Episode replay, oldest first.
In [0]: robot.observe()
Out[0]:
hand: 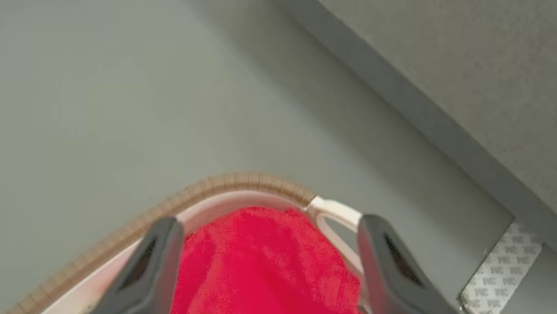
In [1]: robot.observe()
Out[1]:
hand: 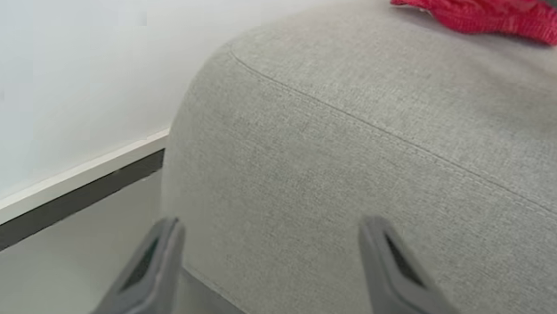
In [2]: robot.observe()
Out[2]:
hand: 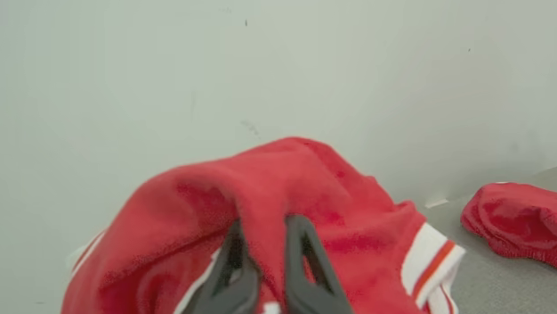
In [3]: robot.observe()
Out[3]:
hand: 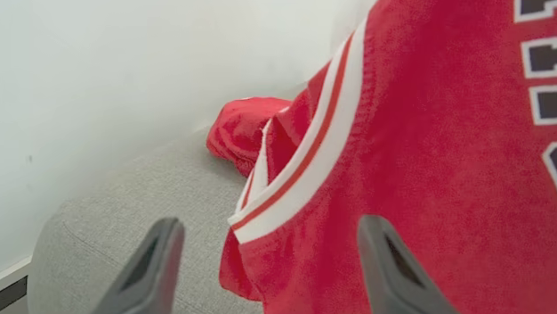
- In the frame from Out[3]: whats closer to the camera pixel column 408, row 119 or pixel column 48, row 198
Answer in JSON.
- {"result": "pixel column 408, row 119"}
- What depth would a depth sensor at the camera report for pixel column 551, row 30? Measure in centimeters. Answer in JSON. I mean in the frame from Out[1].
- {"result_cm": 41.4}
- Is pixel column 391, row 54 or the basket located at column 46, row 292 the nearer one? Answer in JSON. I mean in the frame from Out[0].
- {"result": "basket located at column 46, row 292"}
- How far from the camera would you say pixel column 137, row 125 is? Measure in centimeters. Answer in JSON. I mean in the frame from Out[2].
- {"result_cm": 62.7}
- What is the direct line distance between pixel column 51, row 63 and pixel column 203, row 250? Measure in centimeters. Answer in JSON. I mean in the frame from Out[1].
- {"result_cm": 28.8}
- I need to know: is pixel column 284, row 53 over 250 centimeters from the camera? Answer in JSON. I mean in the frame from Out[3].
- {"result": false}
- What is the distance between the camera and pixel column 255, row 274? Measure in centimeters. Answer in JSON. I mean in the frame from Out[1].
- {"result_cm": 38.1}
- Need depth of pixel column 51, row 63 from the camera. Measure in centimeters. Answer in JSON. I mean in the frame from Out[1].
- {"result_cm": 49.8}
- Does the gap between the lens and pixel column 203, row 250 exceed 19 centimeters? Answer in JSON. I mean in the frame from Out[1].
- {"result": true}
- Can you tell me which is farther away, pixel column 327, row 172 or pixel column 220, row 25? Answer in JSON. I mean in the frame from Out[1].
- {"result": "pixel column 220, row 25"}
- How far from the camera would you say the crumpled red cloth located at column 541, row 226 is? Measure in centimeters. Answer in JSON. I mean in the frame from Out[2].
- {"result_cm": 53.7}
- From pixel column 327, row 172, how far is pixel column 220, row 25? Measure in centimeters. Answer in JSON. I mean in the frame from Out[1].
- {"result_cm": 48.6}
